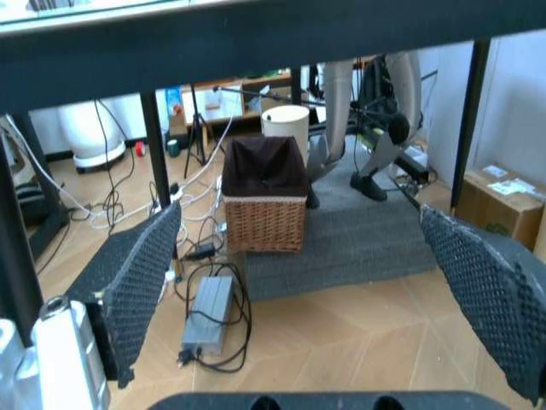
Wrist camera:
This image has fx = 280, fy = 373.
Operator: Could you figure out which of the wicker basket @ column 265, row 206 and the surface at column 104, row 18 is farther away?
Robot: The wicker basket @ column 265, row 206.
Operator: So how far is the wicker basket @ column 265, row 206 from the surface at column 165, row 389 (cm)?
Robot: 55.5 centimeters.
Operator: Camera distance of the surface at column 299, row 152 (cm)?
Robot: 121.7 centimeters.
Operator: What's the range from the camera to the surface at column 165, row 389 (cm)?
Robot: 85.9 centimeters.
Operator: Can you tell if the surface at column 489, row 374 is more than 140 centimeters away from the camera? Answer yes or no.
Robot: No.
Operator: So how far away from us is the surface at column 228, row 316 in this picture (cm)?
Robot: 103.6 centimeters.
